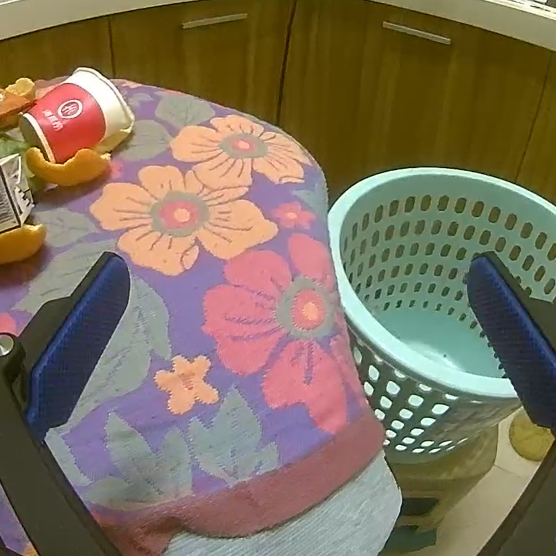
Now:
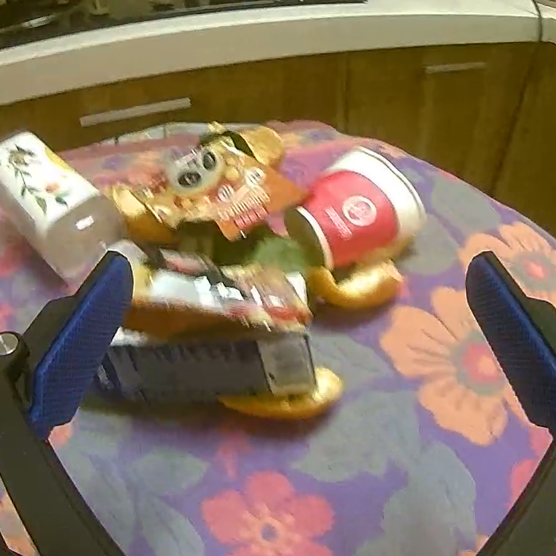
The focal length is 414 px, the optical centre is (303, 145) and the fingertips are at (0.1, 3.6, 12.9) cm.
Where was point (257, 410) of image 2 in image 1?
out of view
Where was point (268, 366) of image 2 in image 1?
out of view
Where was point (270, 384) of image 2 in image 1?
out of view
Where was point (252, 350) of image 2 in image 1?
out of view
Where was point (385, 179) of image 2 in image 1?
[96, 87]
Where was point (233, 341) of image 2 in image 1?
out of view
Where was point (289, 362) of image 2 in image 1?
out of view
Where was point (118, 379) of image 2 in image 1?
out of view
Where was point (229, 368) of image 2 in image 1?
out of view
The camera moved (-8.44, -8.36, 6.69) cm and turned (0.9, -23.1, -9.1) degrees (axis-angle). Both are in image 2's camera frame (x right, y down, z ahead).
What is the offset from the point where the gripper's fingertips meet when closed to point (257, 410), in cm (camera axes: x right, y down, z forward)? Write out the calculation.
Same point in image 1: out of view, so can't triangulate
Estimated depth ≈ 16.7 cm
Right of the camera ≈ -2.2 cm
Down from the camera ≈ 12.6 cm
Offset = (right, down, depth) − fingertips = (-2.2, 12.6, 16.7) − (0.1, 3.6, 12.9) = (-2.3, 9.0, 3.8) cm
If I closed now, would that point be between the fingertips? no
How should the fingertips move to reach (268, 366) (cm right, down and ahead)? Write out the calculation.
Same point in image 1: out of view, so can't triangulate
Estimated depth ≈ 16.4 cm
Right of the camera ≈ -1.6 cm
Down from the camera ≈ 9.8 cm
Offset = (right, down, depth) − fingertips = (-1.6, 9.8, 16.4) − (0.1, 3.6, 12.9) = (-1.7, 6.2, 3.5) cm
If I closed now, would that point be between the fingertips? no
